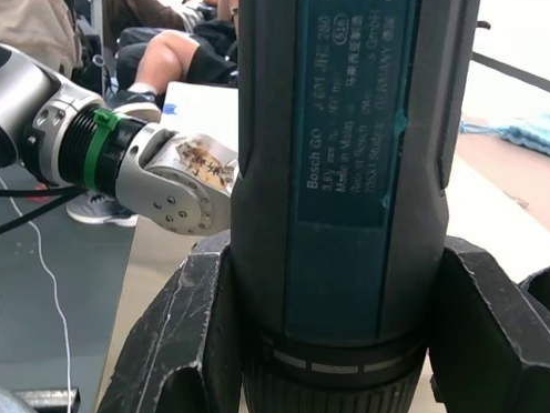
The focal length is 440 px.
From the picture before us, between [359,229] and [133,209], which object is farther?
[133,209]

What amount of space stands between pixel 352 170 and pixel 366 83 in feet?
0.039

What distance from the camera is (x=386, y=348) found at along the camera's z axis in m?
0.072

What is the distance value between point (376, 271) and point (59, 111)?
0.266 m

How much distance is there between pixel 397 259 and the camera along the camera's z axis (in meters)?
0.066

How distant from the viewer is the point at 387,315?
0.229 feet

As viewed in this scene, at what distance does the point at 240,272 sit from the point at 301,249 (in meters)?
0.014

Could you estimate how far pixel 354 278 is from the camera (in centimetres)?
6.6

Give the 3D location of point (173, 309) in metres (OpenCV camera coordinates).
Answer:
(-0.015, 0.015, 0.065)

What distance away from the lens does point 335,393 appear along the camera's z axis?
0.075 metres

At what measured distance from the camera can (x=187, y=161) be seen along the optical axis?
27.3 centimetres

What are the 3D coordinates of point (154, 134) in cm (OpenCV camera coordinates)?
(-7.5, -4.5, 27.8)

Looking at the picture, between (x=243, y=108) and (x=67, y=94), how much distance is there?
259mm

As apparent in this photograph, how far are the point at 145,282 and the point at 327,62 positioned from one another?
25.7 cm

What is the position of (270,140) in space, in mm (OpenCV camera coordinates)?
(-1, -9, 63)

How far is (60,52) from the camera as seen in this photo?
119.9 cm

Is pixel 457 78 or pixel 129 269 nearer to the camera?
pixel 457 78

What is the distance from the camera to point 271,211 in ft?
0.217

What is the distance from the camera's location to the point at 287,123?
0.202 ft

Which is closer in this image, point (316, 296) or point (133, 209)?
point (316, 296)
